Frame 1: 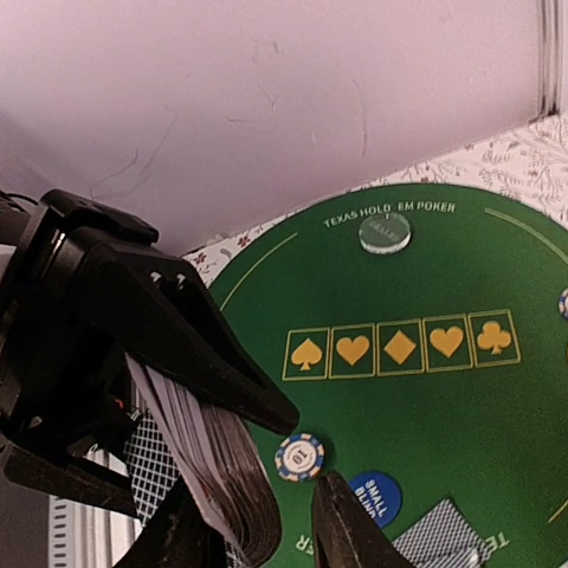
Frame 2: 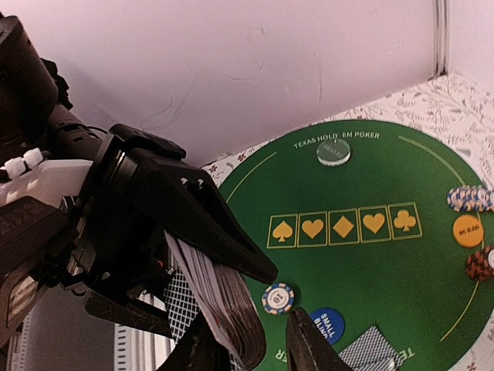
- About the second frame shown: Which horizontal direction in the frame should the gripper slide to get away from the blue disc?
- Left.
